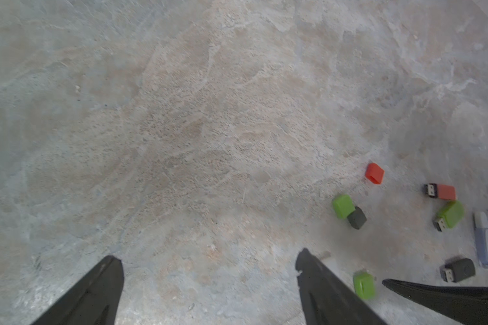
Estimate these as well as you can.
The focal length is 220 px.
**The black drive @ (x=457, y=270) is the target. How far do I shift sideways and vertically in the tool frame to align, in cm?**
Right 29.0 cm; down 15.8 cm

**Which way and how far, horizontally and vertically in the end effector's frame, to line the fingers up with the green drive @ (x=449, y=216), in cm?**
Right 28.8 cm; down 11.1 cm

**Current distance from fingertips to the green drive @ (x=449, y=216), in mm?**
337 mm

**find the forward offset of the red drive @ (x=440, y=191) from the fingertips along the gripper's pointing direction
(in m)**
0.151 m

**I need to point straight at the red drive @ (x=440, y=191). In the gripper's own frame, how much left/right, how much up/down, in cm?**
Right 28.3 cm; down 9.0 cm

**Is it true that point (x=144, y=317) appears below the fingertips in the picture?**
Yes

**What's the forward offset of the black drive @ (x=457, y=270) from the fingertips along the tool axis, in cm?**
10.2 cm

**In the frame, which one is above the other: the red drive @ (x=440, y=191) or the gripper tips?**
The red drive @ (x=440, y=191)

